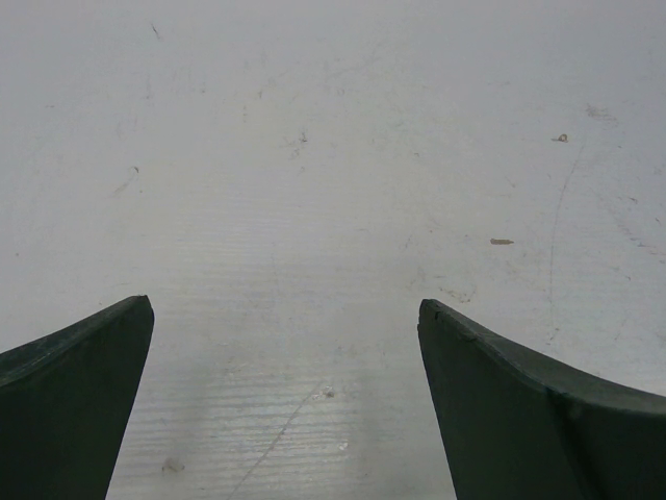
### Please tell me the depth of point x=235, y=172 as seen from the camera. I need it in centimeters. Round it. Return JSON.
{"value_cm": 25}

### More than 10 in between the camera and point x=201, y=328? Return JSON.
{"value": false}

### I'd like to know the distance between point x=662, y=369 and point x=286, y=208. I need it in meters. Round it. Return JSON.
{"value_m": 0.20}

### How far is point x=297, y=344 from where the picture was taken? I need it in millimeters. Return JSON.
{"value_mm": 206}

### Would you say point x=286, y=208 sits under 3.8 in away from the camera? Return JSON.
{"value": false}

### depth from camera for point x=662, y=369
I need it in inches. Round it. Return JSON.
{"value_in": 9}

